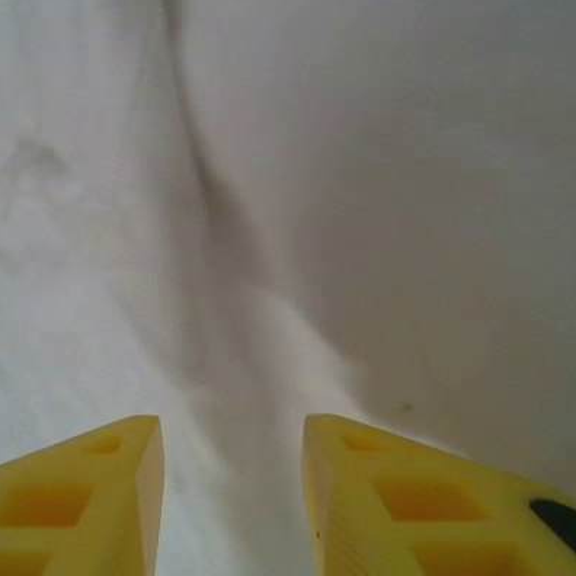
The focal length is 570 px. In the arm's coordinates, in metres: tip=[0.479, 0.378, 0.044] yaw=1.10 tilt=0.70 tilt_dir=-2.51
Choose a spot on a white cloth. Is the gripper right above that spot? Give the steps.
White cloth: at (378, 189)
Going straight down, the gripper lands at: (314, 383)
Offset right in the image ~ 0.013 m
Offset up in the image ~ 0.040 m
Image right, in the arm's axes = (cos(yaw), sin(yaw)) = (cos(1.10), sin(1.10)) = (0.454, 0.891)
Image up, in the arm's axes = (-sin(yaw), cos(yaw)) = (-0.891, 0.454)
Move = offset right * image right + offset up * image up = 0.013 * (0.454, 0.891) + 0.040 * (-0.891, 0.454) = (-0.030, 0.030) m
New position = tip + move = (0.479, 0.378) + (-0.030, 0.030) = (0.449, 0.408) m
Length of the move = sqrt((-0.030)**2 + 0.030**2) = 0.042 m
Lined up (within 0.02 m)? 0.042 >= 0.02, so no
